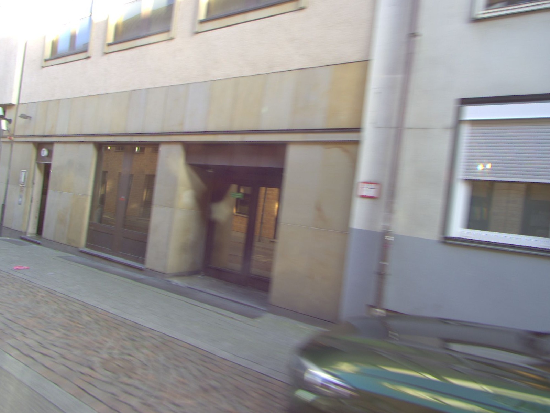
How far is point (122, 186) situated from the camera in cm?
770

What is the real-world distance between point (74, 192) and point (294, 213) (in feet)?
20.6

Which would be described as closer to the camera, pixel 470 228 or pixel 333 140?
pixel 470 228

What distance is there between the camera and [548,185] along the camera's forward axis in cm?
404

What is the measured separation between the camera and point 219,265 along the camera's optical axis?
7.76 m

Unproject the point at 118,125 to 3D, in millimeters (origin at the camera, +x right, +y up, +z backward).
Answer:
(-3668, 1828, -7802)

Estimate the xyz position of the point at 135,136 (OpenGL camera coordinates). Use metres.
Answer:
(-3.07, 1.49, -7.36)

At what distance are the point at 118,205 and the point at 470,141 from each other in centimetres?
740

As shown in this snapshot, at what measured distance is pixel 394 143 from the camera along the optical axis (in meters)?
4.73

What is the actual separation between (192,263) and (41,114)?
6641 mm

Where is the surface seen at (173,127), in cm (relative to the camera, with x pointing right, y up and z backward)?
(-208, 156, -688)

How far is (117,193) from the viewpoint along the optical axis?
826 cm

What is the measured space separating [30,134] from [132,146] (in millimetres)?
4609

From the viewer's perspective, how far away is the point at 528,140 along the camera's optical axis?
4.08 meters

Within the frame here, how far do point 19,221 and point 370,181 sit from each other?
1015 centimetres

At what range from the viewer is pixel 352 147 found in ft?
16.6

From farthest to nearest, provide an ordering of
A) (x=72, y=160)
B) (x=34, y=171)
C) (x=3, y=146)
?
1. (x=3, y=146)
2. (x=34, y=171)
3. (x=72, y=160)

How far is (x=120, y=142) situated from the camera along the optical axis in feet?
25.1

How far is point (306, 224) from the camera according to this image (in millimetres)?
5299

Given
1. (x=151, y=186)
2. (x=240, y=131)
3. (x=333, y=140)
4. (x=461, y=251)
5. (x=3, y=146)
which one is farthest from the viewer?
(x=3, y=146)

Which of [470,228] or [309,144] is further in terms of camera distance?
[309,144]

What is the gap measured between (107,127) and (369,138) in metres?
6.21

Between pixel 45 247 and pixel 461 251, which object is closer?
pixel 461 251
